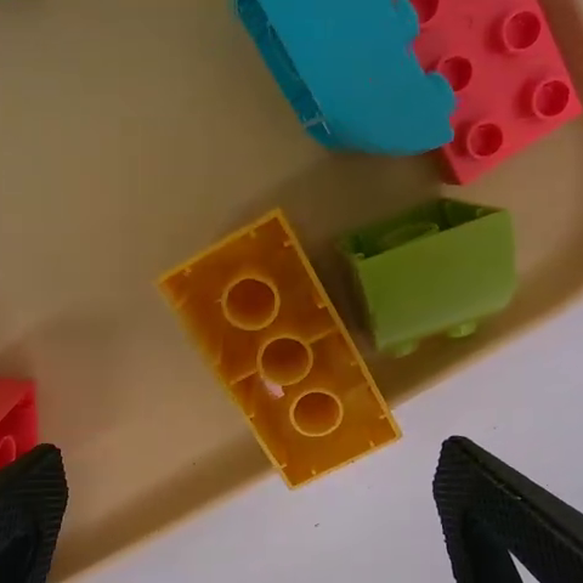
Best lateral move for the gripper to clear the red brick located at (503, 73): left.
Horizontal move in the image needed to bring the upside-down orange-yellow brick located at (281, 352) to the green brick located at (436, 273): right.
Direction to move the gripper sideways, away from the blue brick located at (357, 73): left.
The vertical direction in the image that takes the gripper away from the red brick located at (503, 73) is down.
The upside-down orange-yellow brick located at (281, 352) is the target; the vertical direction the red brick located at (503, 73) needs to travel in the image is down.
